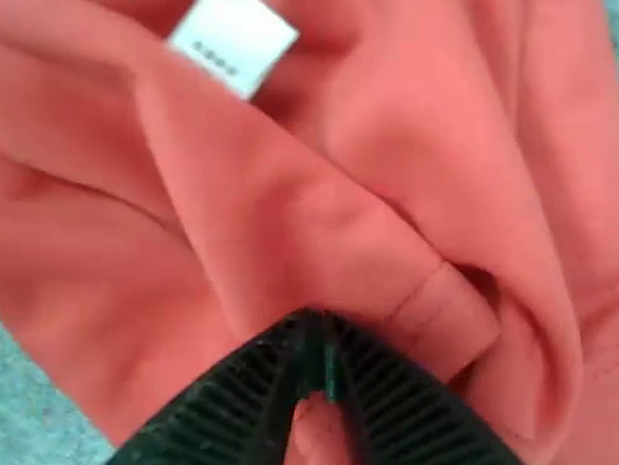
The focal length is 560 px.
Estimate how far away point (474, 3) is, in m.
0.105
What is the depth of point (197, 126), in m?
0.114
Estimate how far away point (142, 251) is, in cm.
13.6
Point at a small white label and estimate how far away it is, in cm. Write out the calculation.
Pixel: (231, 35)
Edges: (207, 70), (261, 0)
Span in pixels = √((261 − 207)² + (70 − 0)²) = 88 px
True span ≈ 1.7 cm
Distance = focal length × true span ÷ span in pixels = 560 × 1.7 ÷ 88 = 10.8 cm
